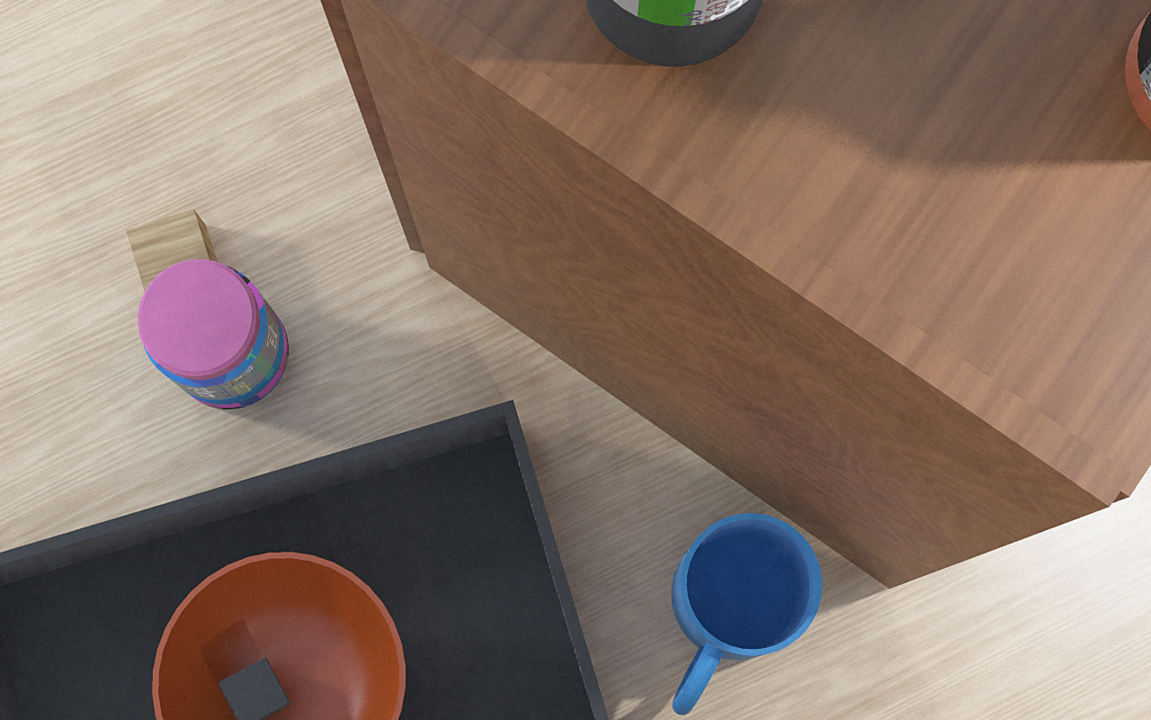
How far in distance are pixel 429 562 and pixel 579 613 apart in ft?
0.277

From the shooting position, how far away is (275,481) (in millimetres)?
1006

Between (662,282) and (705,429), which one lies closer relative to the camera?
(662,282)

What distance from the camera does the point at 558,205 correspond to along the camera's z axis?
2.467 ft

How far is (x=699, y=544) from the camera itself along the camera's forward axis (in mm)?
979

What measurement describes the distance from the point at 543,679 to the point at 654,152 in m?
0.476

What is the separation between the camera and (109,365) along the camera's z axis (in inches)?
42.99

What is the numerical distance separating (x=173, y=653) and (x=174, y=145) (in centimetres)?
28.8

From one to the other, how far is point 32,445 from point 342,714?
22.8cm

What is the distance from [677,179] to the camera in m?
0.648

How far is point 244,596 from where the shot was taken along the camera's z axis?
40.23 inches

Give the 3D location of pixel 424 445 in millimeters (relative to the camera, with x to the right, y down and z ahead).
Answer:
(-78, 44, 1035)

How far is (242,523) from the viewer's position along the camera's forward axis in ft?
3.525

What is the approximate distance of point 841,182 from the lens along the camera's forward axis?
0.648m

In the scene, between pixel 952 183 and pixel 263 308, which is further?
pixel 263 308

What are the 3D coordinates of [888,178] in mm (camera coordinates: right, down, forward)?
(101, -58, 648)

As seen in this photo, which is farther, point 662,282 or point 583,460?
point 583,460
